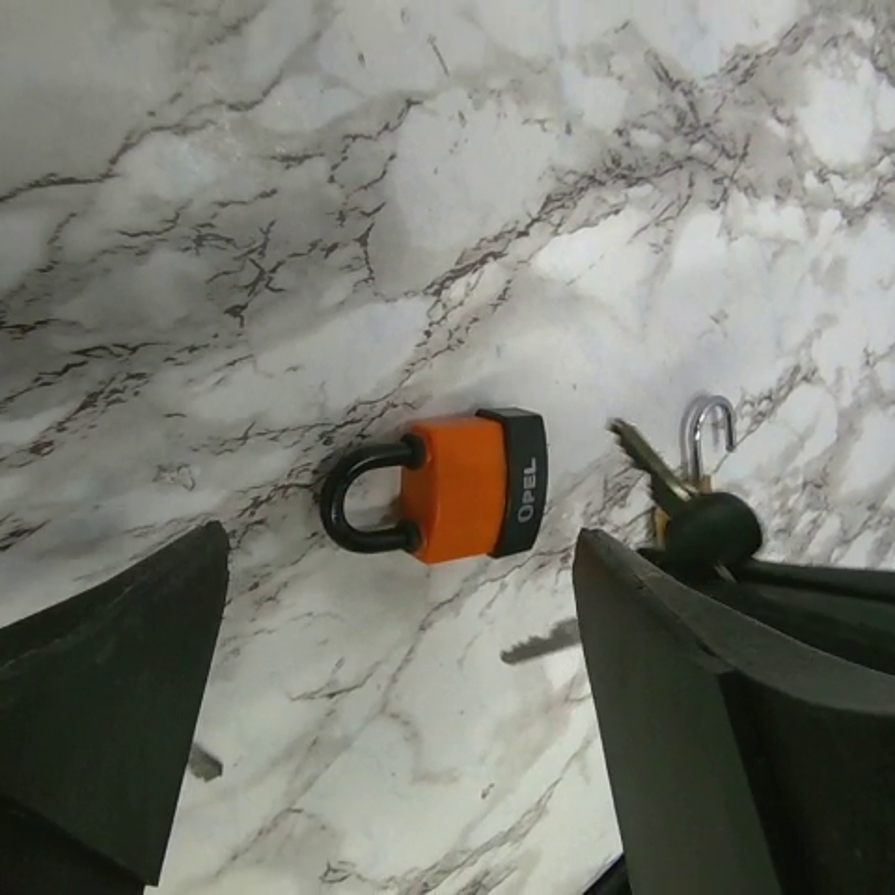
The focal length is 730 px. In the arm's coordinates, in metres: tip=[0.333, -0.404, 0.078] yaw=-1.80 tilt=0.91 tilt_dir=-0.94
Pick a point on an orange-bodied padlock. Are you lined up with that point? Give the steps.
Orange-bodied padlock: pixel (474, 470)
Going straight down, the gripper lands at: (259, 487)
Offset right in the picture ~ 0.057 m
Offset up in the picture ~ -0.001 m
Picture right, in the arm's axes = (cos(yaw), sin(yaw)) = (cos(-1.80), sin(-1.80)) = (-0.227, -0.974)
Picture up, in the arm's axes = (-sin(yaw), cos(yaw)) = (0.974, -0.227)
Move = offset right * picture right + offset up * picture up = 0.057 * (-0.227, -0.974) + (-0.001) * (0.974, -0.227) = (-0.014, -0.055) m
Target = tip + move = (0.333, -0.404) + (-0.014, -0.055) = (0.319, -0.459) m
Distance to move = sqrt((-0.014)**2 + (-0.055)**2) = 0.057 m
Lined up (within 0.02 m)? 0.057 >= 0.02, so no
